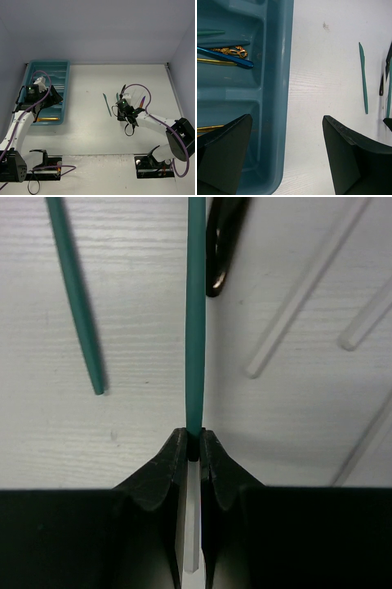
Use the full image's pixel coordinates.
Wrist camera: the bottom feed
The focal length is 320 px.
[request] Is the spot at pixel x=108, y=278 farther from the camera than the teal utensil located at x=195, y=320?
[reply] yes
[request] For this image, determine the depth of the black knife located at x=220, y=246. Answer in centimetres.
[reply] 15.0 centimetres
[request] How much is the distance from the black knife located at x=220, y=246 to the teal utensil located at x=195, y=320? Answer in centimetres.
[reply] 4.0 centimetres
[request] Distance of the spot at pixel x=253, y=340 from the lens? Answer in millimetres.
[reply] 160 millimetres
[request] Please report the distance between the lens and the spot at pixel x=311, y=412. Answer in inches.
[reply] 6.5 inches
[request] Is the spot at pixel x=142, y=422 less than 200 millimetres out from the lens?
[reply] yes
